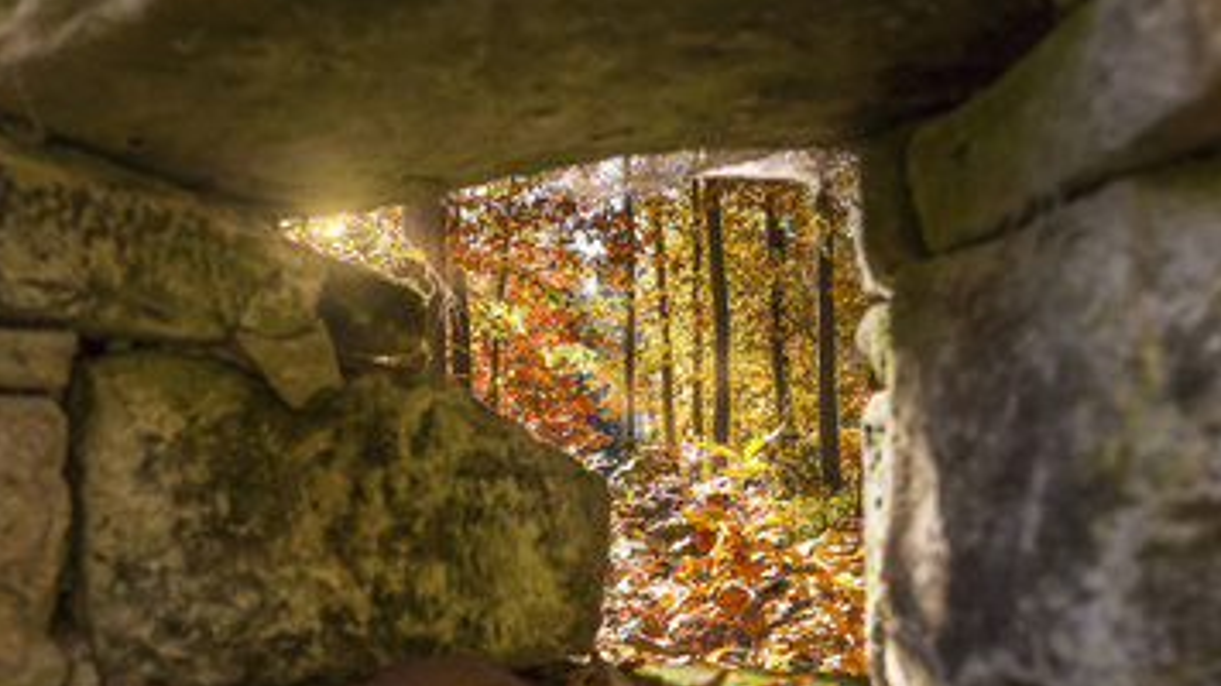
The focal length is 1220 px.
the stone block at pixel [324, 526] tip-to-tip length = 37.3 centimeters
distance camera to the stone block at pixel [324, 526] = 87.5 centimeters
